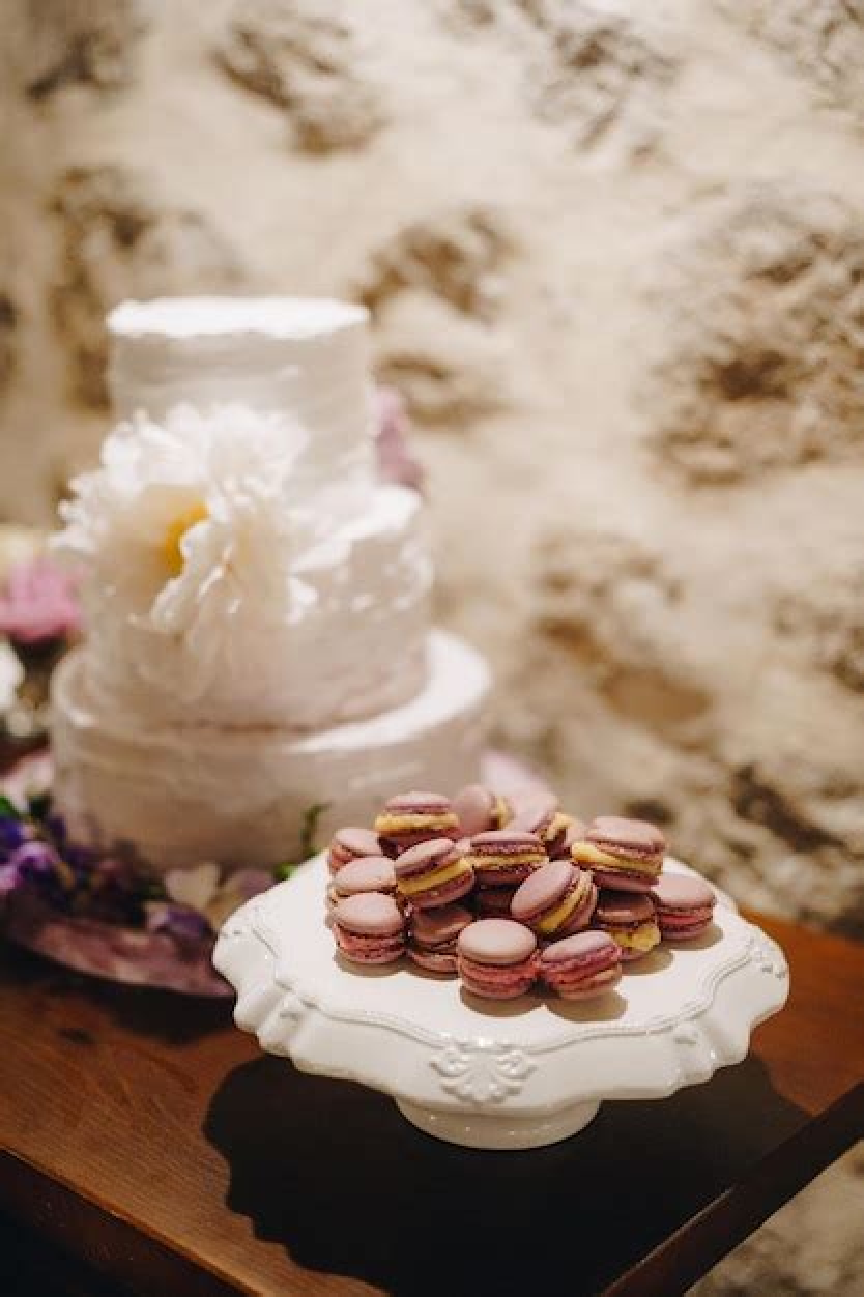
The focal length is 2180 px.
depth of the cake bottom tier @ (255, 769): 1.35 m
viewer distance to the pink macaron @ (620, 852): 1.16 m
nearer the camera, the white ceramic cake stand or the white flower on cake @ (193, 533): the white ceramic cake stand
camera depth of the wedding cake @ (247, 593): 1.29 m
